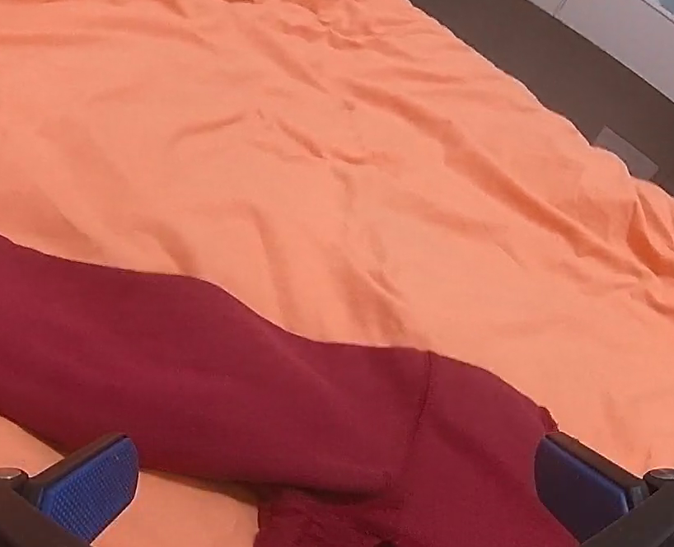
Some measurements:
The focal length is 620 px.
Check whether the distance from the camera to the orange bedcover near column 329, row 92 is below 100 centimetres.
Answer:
Yes
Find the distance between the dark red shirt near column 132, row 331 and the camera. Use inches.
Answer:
Looks like 11.6 inches.
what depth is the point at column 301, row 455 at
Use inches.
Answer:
It's roughly 11.2 inches from the lens.
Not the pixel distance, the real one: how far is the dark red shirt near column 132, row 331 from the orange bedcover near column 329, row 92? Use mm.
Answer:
I get 559 millimetres.
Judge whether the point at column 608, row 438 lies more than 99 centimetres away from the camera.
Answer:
No
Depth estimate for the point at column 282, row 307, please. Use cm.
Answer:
About 39.1 centimetres from the camera.
